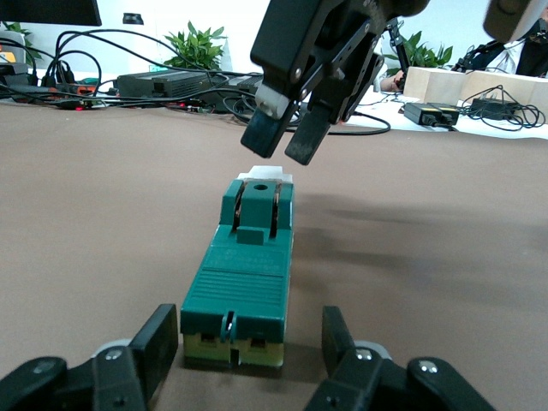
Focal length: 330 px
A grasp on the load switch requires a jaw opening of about 4 cm.
